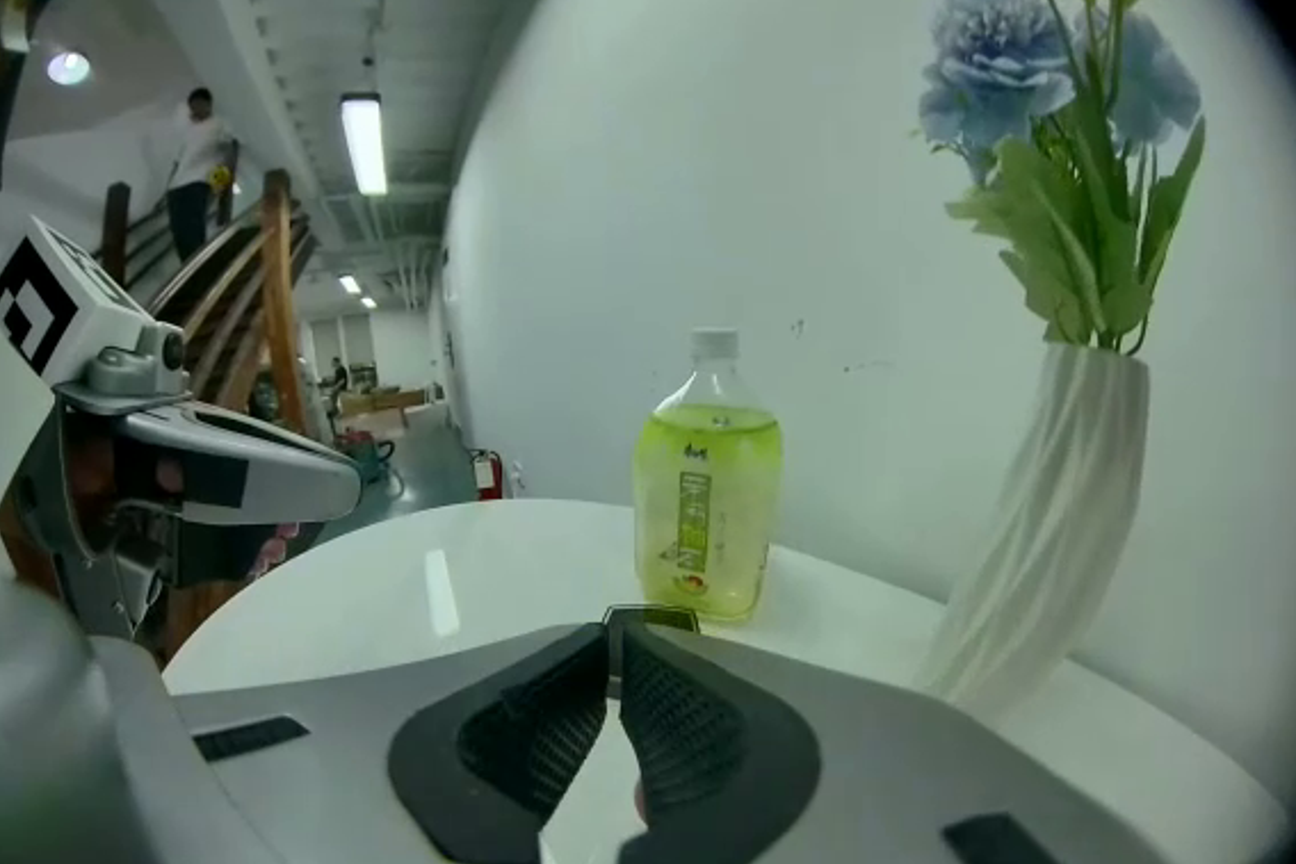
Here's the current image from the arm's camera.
<question>The yellow-green drink bottle is how far from the camera? A rough figure will do.</question>
<answer>8 inches.</answer>
<question>Before I pick it up, is the yellow-green drink bottle wider than 6 inches? Answer yes or no.</question>
<answer>No.</answer>
